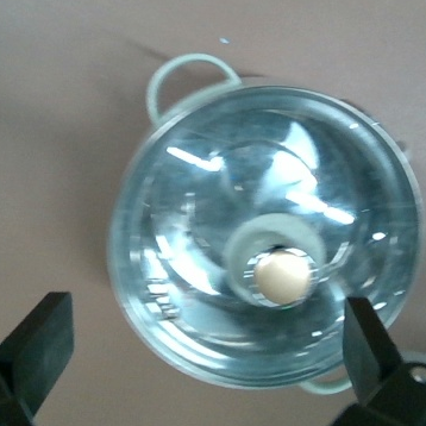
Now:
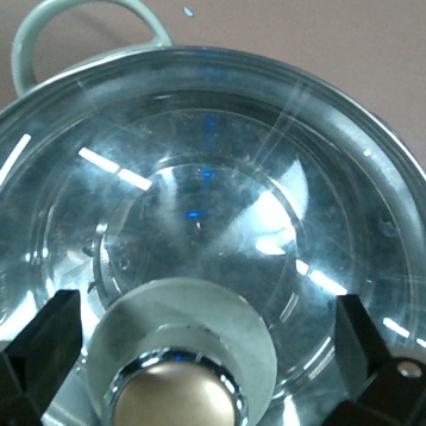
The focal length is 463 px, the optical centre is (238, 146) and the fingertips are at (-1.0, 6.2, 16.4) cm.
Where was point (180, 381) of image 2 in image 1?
[282, 261]
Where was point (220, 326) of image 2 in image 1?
[291, 235]
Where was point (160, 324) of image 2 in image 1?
[261, 238]
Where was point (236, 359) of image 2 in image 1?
[304, 249]
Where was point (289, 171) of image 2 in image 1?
[302, 141]
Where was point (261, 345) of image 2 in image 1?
[314, 242]
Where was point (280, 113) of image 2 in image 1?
[301, 114]
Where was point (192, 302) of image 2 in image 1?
[275, 225]
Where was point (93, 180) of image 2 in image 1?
[181, 169]
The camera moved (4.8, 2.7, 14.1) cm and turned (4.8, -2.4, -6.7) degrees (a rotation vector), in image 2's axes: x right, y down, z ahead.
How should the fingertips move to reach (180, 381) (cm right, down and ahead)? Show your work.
Same point in image 1: (282, 261)
Lens distortion: small
Without the rotation = (282, 261) rotated by (-4.8, 2.4, 6.7) degrees = (287, 309)
Parallax in x = 287 - 180 = 107 px
Pixels from centre = 287 - 238 = 49 px
Depth = (focal length * move right - pixels from centre * move ahead) / parallax = (463 * 4.8 - 49 * 14.1) / 107 = (2222.4 - 690.9) / 107 = 1531.5 / 107 = 14.3 cm
Right of the camera = (x - centre x) * depth / focal length = (180 - 238) * 14.3 / 463 = -1.8 cm
Down from the camera = (y - centre y) * depth / focal length = (381 - 146) * 14.3 / 463 = 7.3 cm
From the fingertips = (right, down, depth) - fingertips = (-1.8, 7.3, 14.3) - (-1.0, 6.2, 16.4) = (-0.8, 1.1, -2.1) cm
Between the fingers? yes
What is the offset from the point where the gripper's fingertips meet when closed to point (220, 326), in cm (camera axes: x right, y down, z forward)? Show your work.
Same point in image 1: (291, 235)
Lens distortion: small
Without the rotation = (291, 235) rotated by (-4.8, 2.4, 6.7) degrees = (299, 283)
Parallax in x = 299 - 220 = 79 px
Pixels from centre = 299 - 238 = 61 px
Depth = (focal length * move right - pixels from centre * move ahead) / parallax = (463 * 4.8 - 61 * 14.1) / 79 = (2222.4 - 860.1) / 79 = 1362.3 / 79 = 17.2 cm
Right of the camera = (x - centre x) * depth / focal length = (220 - 238) * 17.2 / 463 = -0.7 cm
Down from the camera = (y - centre y) * depth / focal length = (326 - 146) * 17.2 / 463 = 6.7 cm
From the fingertips = (right, down, depth) - fingertips = (-0.7, 6.7, 17.2) - (-1.0, 6.2, 16.4) = (0.3, 0.5, 0.8) cm
Between the fingers? maybe
